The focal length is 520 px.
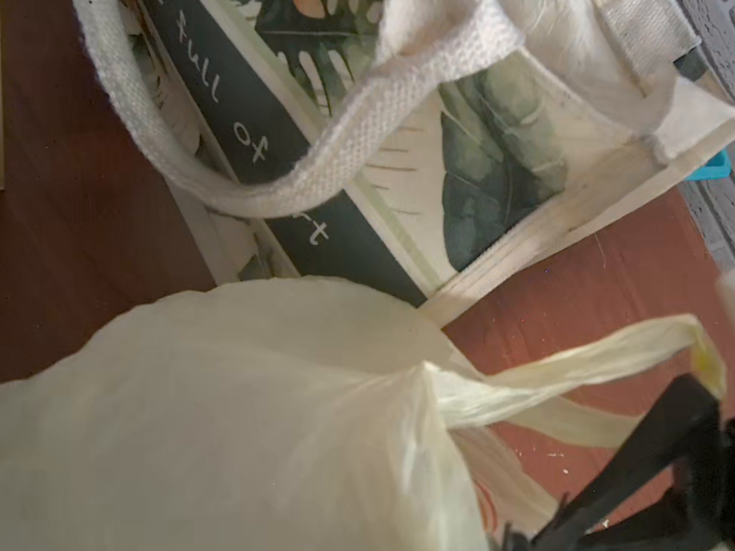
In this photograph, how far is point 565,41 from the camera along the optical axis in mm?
234

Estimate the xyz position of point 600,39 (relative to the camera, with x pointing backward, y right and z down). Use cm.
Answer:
(-22.8, 11.1, -10.7)

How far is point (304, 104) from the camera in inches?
8.25

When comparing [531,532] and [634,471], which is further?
[531,532]

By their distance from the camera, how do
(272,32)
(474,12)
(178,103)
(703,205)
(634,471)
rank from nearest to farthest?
1. (474,12)
2. (634,471)
3. (272,32)
4. (178,103)
5. (703,205)

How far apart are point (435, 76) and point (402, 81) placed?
1.1cm

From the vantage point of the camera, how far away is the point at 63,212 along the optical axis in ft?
1.027

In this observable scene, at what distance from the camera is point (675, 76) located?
21.2 cm

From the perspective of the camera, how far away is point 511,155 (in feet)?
0.517

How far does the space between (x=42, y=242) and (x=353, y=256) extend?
17.0cm

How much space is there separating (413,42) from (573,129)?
0.047 meters

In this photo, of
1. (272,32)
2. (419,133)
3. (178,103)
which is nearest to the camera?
(419,133)

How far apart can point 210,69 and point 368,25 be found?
8.6 centimetres

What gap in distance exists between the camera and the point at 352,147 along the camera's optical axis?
165 mm

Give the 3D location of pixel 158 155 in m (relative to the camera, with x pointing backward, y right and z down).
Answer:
(-0.245, -0.081, -0.047)

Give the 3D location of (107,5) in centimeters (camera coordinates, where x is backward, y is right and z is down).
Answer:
(-24.4, -10.0, -10.4)

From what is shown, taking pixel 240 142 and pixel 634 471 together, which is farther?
pixel 240 142

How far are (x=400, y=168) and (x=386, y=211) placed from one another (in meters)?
0.017

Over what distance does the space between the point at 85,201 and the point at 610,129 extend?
0.281 metres

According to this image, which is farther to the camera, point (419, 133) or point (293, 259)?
point (293, 259)

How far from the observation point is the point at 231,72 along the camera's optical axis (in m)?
0.229

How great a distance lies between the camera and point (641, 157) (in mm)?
127

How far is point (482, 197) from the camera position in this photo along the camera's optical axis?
0.179m
